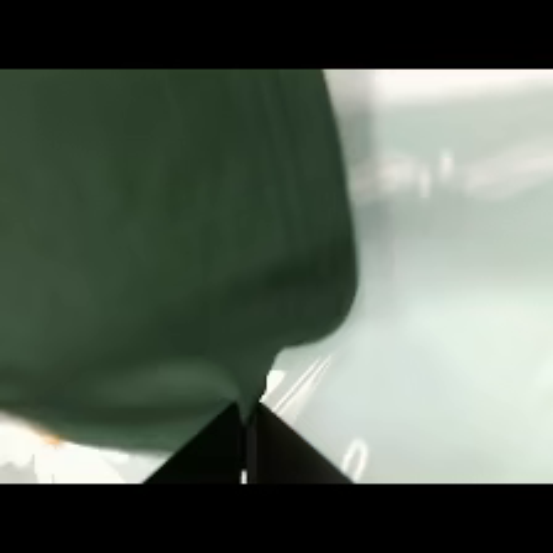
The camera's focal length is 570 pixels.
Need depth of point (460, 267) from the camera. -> 16.6 centimeters
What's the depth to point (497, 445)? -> 18.8 centimeters
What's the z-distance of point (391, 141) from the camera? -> 15.7 centimeters
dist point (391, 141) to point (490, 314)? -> 5.9 centimeters
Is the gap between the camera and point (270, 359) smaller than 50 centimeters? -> Yes
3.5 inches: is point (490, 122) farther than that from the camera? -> Yes
